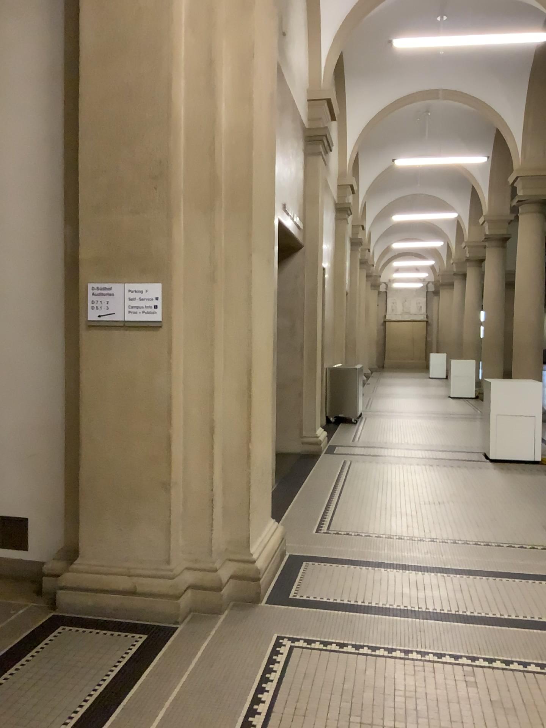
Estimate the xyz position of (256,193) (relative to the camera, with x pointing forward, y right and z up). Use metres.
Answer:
(3.52, -0.11, 0.98)

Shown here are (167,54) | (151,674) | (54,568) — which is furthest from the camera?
(54,568)

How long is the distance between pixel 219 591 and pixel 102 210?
222cm

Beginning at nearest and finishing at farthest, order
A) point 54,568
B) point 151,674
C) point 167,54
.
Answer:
1. point 151,674
2. point 167,54
3. point 54,568

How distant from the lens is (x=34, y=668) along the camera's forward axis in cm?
278

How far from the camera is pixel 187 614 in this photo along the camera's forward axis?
10.7 feet

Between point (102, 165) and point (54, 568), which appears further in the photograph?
point (54, 568)

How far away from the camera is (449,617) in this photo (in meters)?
3.31

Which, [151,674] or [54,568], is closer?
[151,674]

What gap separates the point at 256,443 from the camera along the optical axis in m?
3.60

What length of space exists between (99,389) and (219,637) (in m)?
1.44

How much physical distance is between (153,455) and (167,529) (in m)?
0.42

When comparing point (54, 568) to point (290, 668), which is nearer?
point (290, 668)

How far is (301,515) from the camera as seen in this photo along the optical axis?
4926 mm

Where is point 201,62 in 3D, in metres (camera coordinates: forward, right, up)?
(3.38, -0.40, 1.66)

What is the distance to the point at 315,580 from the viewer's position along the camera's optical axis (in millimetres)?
3770

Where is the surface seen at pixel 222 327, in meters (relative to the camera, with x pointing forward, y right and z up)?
(3.50, -0.30, 0.20)

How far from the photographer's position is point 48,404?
3.74m

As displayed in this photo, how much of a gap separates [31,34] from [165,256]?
171 cm

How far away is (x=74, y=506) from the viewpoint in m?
3.62

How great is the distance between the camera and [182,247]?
3322 millimetres

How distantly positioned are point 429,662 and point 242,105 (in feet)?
10.2

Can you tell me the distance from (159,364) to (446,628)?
2063 mm
